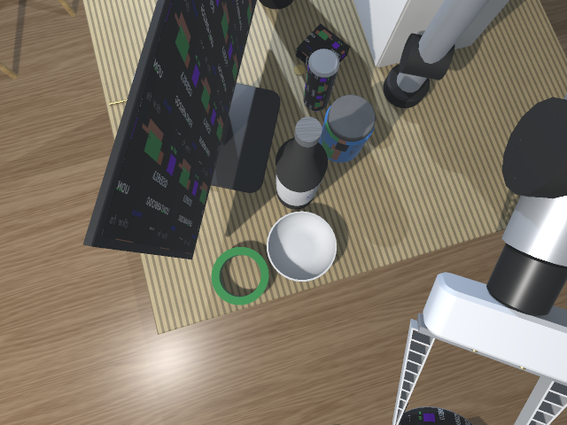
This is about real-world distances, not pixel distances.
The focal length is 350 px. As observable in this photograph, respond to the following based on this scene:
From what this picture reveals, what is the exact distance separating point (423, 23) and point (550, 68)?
1.122 feet

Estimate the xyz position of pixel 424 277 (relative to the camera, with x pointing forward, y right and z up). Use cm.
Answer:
(139.2, 56.9, -26.2)

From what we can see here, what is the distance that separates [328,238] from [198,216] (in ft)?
0.800

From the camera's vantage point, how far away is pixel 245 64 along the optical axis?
728mm

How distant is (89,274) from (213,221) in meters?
0.975

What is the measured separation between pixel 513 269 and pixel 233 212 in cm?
50.2

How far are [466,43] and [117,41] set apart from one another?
0.738 meters

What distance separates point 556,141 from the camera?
212 millimetres

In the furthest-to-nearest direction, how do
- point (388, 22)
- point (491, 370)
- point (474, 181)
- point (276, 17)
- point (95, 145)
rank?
point (95, 145), point (491, 370), point (276, 17), point (474, 181), point (388, 22)

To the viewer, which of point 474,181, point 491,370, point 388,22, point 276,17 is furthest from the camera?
point 491,370

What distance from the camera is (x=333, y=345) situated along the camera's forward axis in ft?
4.408

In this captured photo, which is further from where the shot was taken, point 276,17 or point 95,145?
point 95,145

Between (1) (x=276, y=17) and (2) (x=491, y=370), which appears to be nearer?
(1) (x=276, y=17)

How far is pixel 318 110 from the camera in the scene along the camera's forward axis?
70.5cm

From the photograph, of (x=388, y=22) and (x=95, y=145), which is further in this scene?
(x=95, y=145)

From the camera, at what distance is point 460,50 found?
0.741 m

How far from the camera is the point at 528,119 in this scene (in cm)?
24.4

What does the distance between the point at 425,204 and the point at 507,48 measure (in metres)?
0.396

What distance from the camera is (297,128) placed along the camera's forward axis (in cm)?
38.7

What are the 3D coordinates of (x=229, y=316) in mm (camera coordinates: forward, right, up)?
(1356, -210, -408)

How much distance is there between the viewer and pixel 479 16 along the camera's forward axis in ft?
2.110

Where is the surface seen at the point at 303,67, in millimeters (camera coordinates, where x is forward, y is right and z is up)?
(726, 42, 304)

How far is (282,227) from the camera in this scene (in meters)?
0.656
